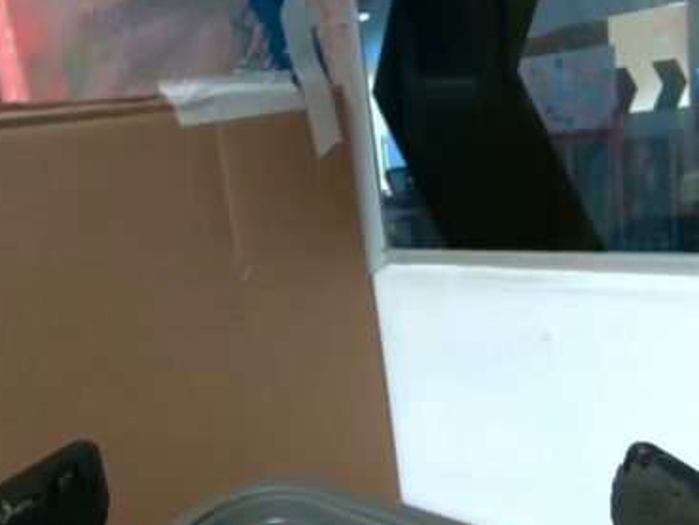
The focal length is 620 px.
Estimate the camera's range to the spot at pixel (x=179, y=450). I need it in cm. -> Close to 61.3 cm.
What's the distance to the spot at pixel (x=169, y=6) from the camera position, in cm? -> Approximately 60.1 cm.
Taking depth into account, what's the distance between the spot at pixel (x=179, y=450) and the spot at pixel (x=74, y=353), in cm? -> ~15.3 cm
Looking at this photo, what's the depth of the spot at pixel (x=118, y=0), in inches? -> Its depth is about 22.0 in.
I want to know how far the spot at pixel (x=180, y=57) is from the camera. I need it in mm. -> It's about 612 mm away.
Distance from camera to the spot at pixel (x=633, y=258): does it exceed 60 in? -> No
